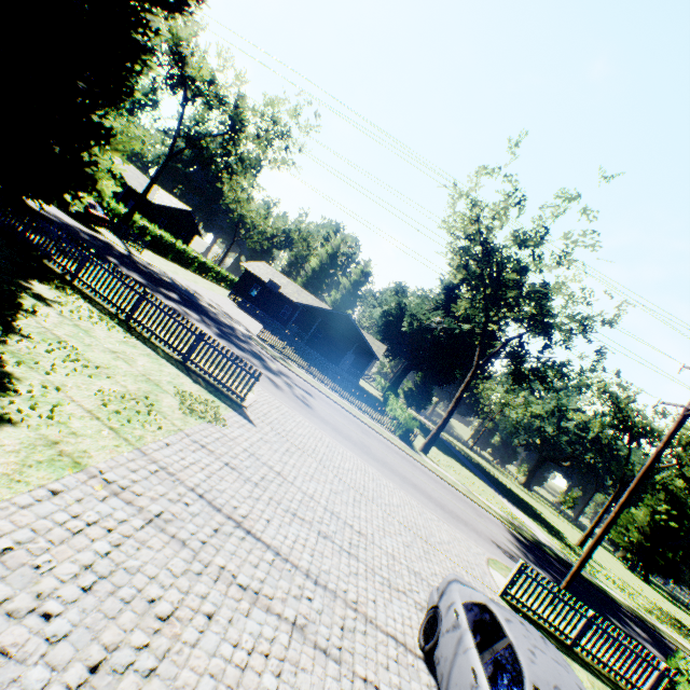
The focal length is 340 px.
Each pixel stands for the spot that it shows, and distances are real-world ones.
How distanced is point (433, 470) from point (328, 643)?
786 inches

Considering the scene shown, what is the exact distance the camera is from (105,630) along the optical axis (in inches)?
134

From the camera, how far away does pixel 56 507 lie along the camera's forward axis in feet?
13.9

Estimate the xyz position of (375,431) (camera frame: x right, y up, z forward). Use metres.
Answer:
(2.08, -5.89, 23.41)

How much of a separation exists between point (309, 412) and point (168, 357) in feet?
23.7

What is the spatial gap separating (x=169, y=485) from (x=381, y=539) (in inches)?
227

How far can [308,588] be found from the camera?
18.8 ft

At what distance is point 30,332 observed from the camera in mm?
7418

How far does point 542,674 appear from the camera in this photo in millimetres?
4520

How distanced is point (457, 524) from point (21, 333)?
16273 mm

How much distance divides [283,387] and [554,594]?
43.3 ft

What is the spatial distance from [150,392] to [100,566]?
16.5 feet

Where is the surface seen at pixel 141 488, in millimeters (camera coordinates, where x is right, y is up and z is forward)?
(-3166, -2242, 5375)

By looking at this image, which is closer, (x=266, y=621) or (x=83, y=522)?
(x=83, y=522)

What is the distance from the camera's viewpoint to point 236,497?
6734mm

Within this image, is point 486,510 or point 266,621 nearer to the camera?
point 266,621

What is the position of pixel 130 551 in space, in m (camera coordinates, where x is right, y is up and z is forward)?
(-2.68, -2.59, 4.32)

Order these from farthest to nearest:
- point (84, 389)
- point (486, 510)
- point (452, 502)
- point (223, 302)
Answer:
point (223, 302) > point (486, 510) > point (452, 502) > point (84, 389)

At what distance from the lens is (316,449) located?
12.2 metres

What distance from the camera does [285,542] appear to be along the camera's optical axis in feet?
21.0

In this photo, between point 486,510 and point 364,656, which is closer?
point 364,656

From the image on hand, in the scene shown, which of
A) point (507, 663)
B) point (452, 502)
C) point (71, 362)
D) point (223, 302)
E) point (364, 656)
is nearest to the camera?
point (507, 663)

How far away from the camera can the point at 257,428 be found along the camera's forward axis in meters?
10.6
